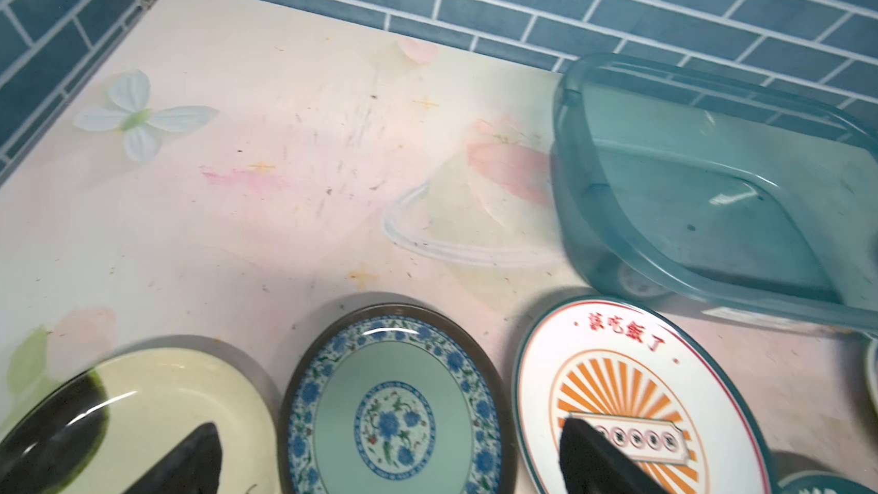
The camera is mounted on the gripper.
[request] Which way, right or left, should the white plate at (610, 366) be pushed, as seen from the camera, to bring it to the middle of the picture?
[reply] Left
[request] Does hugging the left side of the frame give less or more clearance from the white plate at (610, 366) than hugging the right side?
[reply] More
